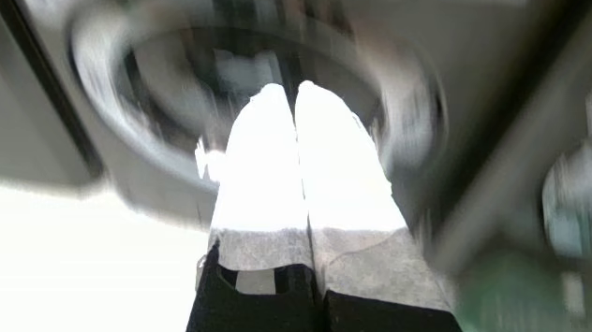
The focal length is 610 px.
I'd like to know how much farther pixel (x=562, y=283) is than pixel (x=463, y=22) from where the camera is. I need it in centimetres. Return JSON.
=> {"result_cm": 42.7}
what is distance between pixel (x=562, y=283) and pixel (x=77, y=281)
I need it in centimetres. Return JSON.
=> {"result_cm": 98.0}
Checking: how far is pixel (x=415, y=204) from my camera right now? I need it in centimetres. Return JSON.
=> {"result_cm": 113.4}
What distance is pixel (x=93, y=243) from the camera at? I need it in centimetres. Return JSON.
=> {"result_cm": 137.4}
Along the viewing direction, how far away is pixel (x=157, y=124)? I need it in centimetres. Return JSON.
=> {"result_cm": 99.2}
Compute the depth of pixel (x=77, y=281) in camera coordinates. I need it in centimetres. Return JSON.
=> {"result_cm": 134.7}
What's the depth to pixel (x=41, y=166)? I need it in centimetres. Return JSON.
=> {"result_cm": 129.8}
